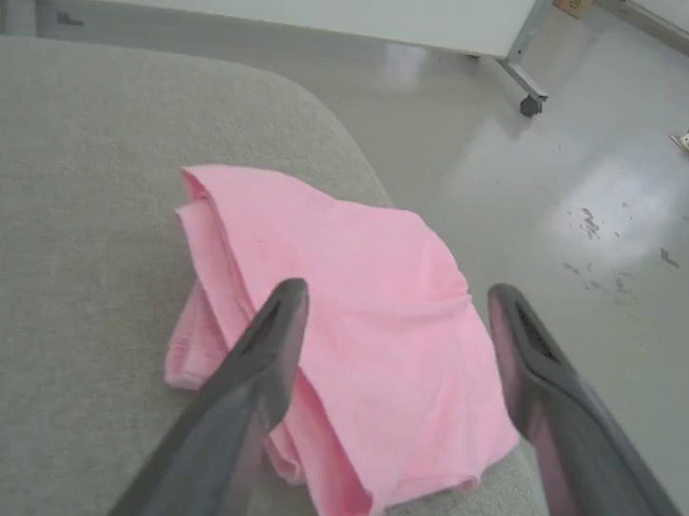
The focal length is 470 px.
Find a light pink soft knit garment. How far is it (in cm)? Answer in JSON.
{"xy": [362, 449], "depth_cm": 15.6}
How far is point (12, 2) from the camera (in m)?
0.79
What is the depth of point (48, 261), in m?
0.20
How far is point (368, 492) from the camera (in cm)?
14.8
